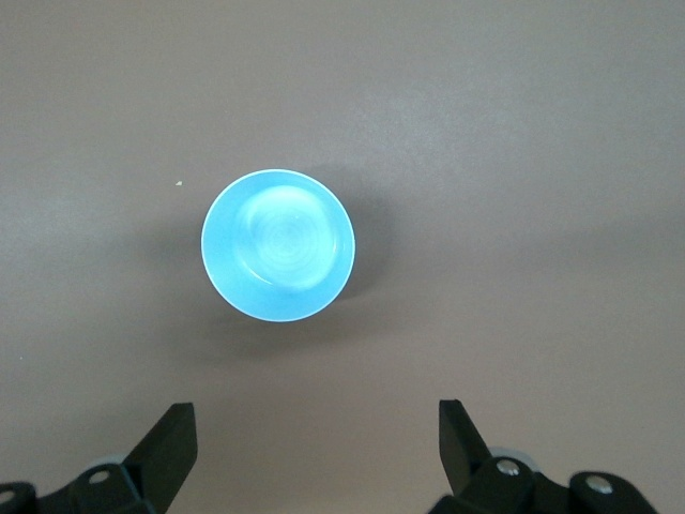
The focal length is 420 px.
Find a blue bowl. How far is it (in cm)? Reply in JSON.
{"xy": [276, 230], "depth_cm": 36.6}
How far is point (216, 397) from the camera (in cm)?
39.4
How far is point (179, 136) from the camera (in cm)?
35.2
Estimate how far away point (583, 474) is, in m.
0.099
